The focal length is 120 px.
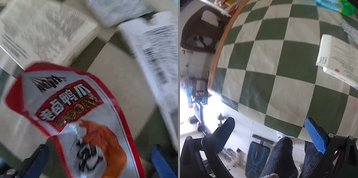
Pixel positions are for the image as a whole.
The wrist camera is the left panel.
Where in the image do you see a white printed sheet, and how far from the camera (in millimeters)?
[173, 78], 111 millimeters

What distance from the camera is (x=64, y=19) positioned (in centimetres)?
12.1

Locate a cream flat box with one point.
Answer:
(40, 28)

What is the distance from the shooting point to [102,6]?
0.120m

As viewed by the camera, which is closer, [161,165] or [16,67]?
[161,165]

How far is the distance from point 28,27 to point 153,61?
0.145 metres

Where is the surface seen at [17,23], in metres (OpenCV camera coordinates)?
(-0.094, -0.091, 0.125)

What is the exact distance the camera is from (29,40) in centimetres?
12.2

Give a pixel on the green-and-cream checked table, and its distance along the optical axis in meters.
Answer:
(120, 78), 0.115 meters

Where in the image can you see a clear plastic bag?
(110,0)

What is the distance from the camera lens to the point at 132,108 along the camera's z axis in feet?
0.369

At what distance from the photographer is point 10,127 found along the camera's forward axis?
0.387 feet

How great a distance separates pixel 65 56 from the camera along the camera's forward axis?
0.387 ft

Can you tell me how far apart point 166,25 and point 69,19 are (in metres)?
0.112

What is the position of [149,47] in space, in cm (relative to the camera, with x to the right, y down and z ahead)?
(5.9, -4.4, 11.0)

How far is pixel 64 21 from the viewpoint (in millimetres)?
121

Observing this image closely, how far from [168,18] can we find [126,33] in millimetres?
71

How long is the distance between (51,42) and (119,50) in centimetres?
6.9

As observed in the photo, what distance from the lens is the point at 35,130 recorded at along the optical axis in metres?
0.116

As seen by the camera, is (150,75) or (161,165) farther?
(150,75)
